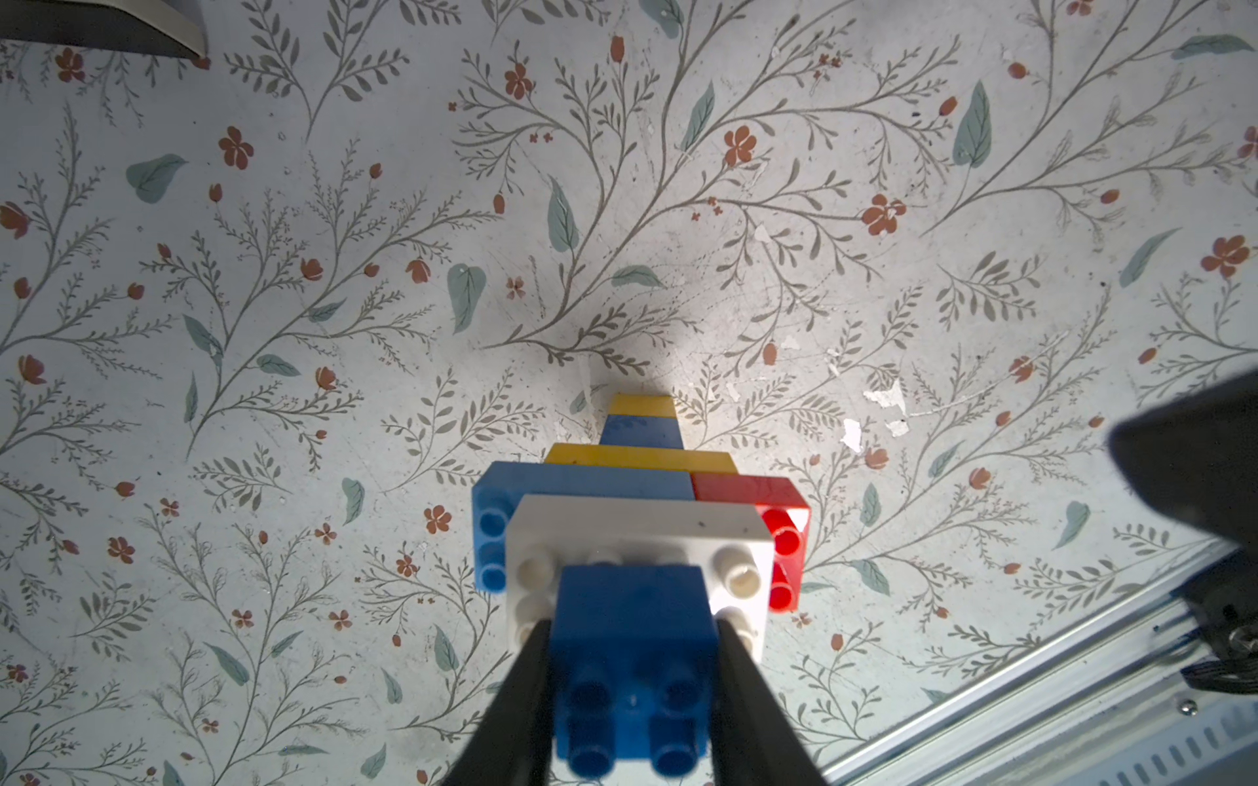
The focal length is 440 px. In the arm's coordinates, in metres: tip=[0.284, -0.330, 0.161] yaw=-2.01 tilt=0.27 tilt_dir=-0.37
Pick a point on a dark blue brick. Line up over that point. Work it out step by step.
Dark blue brick: at (633, 645)
Going straight down, the gripper lands at: (627, 642)
Offset right in the picture ≈ 0.001 m
Offset up in the picture ≈ 0.012 m
Picture right, in the arm's axes = (cos(yaw), sin(yaw)) = (cos(-2.01), sin(-2.01)) = (-0.425, -0.905)
Picture up, in the arm's axes = (-sin(yaw), cos(yaw)) = (0.905, -0.425)
Move = offset right × picture right + offset up × picture up = 0.001 × (-0.425, -0.905) + 0.012 × (0.905, -0.425) = (0.010, -0.006) m
New position = tip + move = (0.284, -0.330) + (0.010, -0.006) = (0.294, -0.336) m
Length of the move = √(0.010² + (-0.006)²) = 0.012 m
Already lined up (within 0.02 m)? 0.012 < 0.02, so yes
